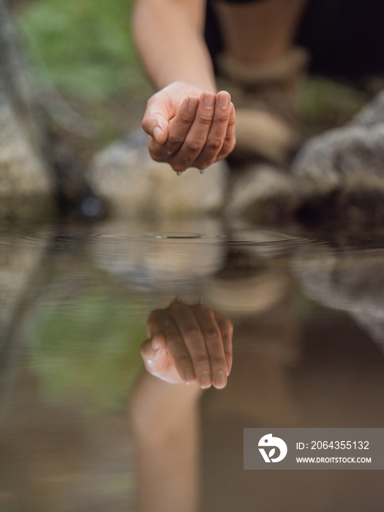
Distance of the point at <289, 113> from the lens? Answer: 134.2 cm
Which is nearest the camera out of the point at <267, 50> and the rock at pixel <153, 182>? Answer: The rock at pixel <153, 182>
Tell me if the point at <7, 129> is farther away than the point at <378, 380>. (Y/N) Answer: Y
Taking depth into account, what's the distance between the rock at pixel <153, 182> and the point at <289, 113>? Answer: 35.6 cm
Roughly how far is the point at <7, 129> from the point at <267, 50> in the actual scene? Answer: 45.0 cm
